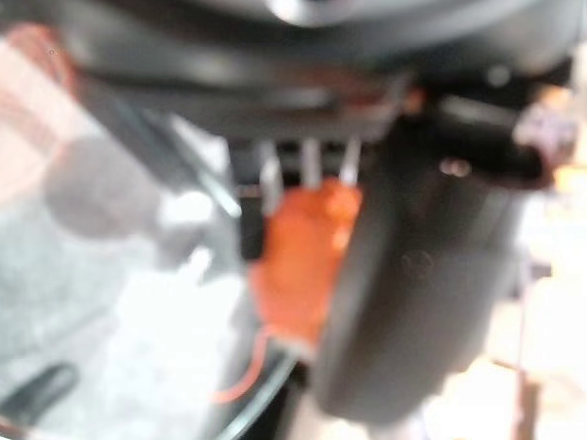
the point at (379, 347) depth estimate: 7 centimeters
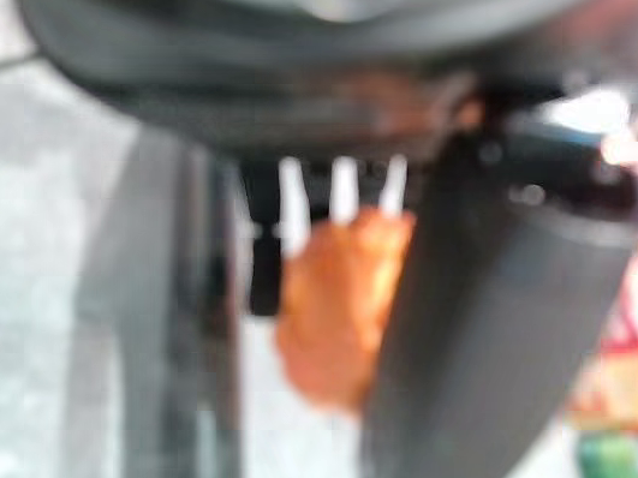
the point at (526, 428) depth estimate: 6 centimeters
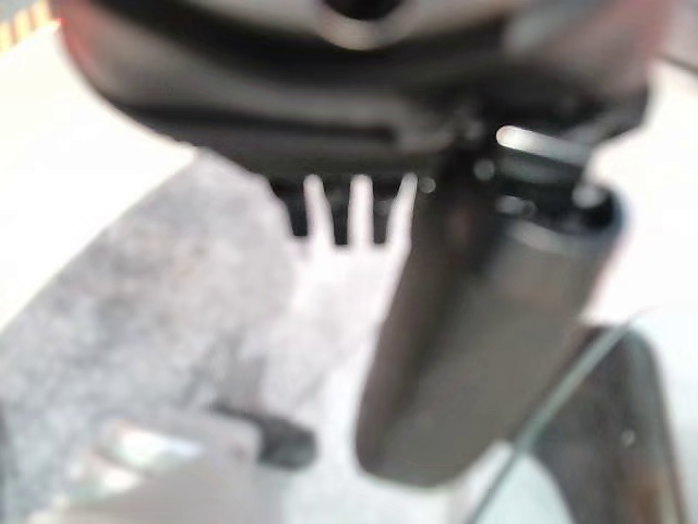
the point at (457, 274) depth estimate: 6 centimeters
